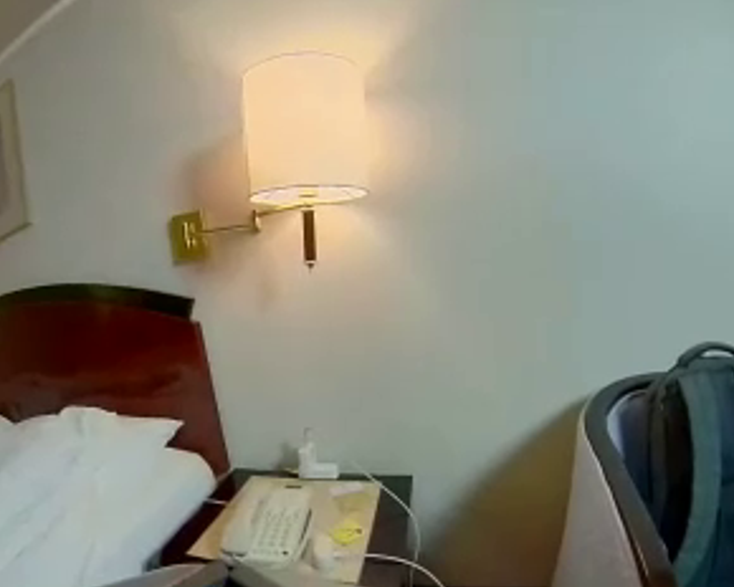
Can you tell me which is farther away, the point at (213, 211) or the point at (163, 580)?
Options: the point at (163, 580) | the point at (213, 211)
the point at (213, 211)
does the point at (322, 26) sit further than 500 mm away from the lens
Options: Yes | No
Yes
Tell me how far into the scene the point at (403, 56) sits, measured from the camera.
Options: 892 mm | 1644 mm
892 mm
